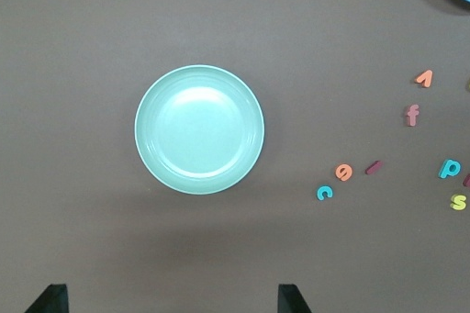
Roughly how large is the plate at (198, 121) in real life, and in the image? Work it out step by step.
Physical size ≈ 19.6 cm
Edge pixels: (199, 65), (199, 194)
Size in pixels = 194 - 65 = 129 px
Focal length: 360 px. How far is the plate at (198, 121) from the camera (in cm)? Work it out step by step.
Distance = focal length * physical size / size in pixels = 360 * 19.6 / 129 = 54.7 cm
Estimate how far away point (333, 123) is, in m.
0.558
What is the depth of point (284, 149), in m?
0.566
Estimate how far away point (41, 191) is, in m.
0.585
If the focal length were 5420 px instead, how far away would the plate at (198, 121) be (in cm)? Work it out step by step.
Distance = focal length * physical size / size in pixels = 5420 * 19.6 / 129 = 823.5 cm
